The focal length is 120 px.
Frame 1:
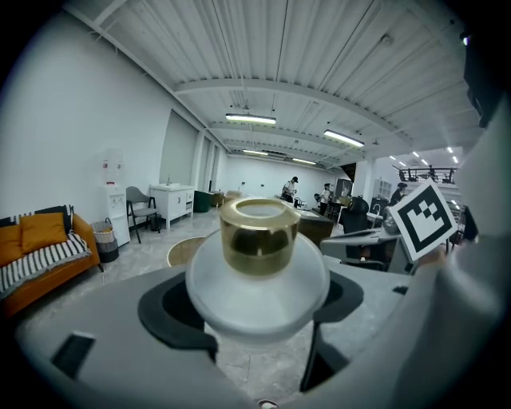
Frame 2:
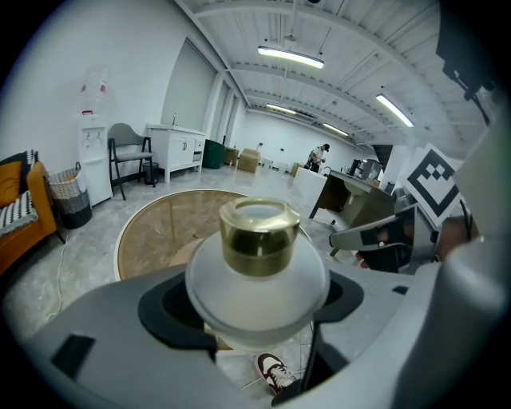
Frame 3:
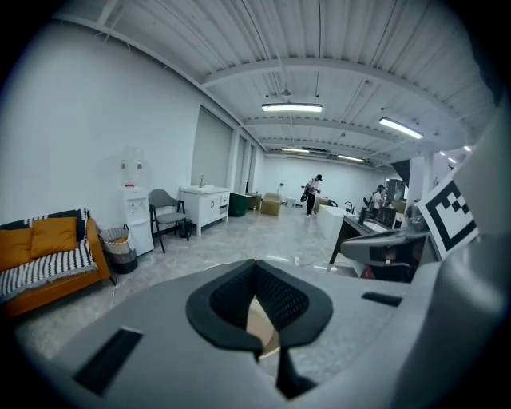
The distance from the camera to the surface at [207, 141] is 2.62 meters.
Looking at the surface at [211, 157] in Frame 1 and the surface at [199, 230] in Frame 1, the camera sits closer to the surface at [199, 230] in Frame 1.
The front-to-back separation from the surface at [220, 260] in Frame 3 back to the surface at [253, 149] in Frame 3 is 3.52 meters.
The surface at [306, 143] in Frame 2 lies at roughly 5.19 meters from the camera.
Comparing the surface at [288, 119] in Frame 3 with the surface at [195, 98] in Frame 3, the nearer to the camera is the surface at [195, 98] in Frame 3.
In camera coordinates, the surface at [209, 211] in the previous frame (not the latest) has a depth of 0.61 meters.
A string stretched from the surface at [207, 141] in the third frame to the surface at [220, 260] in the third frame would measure 2.61 meters.
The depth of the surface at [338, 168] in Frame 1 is 5.43 meters.
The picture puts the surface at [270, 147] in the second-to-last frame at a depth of 5.49 meters.
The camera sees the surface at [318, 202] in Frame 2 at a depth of 1.64 meters.
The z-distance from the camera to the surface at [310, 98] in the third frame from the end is 1.59 meters.
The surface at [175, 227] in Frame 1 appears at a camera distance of 2.23 meters.
